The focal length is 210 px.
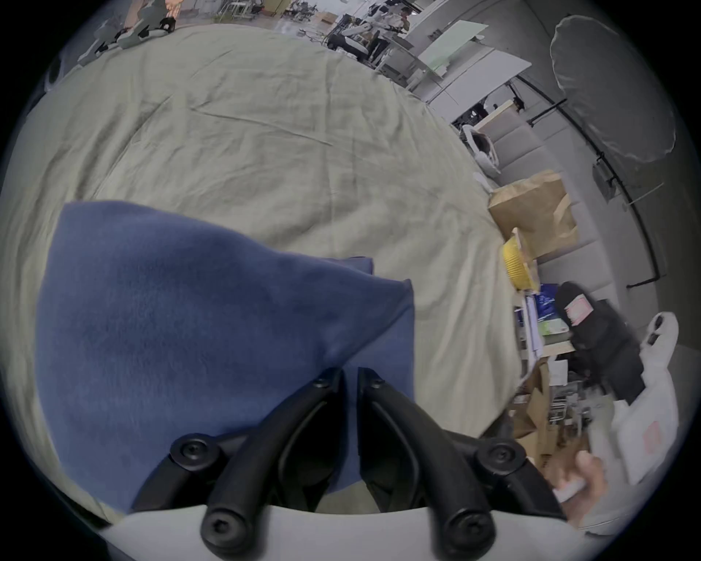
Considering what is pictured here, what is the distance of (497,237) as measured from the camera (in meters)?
0.451

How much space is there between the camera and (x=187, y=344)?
3.40 inches

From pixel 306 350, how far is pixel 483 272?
0.337 metres

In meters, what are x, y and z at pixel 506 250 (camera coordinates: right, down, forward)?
(0.406, -0.081, 0.438)

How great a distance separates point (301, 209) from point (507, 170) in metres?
1.029

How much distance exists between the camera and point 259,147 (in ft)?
0.506

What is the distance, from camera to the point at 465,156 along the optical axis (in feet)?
1.936

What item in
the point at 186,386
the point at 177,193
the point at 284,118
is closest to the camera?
the point at 186,386

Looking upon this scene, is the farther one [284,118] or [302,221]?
[284,118]

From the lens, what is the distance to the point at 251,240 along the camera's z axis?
4.68 inches

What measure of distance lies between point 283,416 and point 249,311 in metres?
0.066

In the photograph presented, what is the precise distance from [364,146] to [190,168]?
0.215 m

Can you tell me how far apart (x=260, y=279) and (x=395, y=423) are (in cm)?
10.2

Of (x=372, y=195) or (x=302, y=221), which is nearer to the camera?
(x=302, y=221)

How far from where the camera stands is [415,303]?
0.638ft

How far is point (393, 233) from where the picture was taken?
0.210 meters

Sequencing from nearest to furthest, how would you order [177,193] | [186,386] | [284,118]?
[186,386]
[177,193]
[284,118]

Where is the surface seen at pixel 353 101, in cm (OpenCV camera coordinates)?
(0.6, -33.3, 28.9)

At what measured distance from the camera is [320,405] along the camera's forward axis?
0.252 feet

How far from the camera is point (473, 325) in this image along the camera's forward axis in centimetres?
24.7

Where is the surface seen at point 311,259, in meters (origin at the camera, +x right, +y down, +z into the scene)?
(-0.025, -0.014, 0.132)

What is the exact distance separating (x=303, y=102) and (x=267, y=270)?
26.0 cm

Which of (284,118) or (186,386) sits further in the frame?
(284,118)
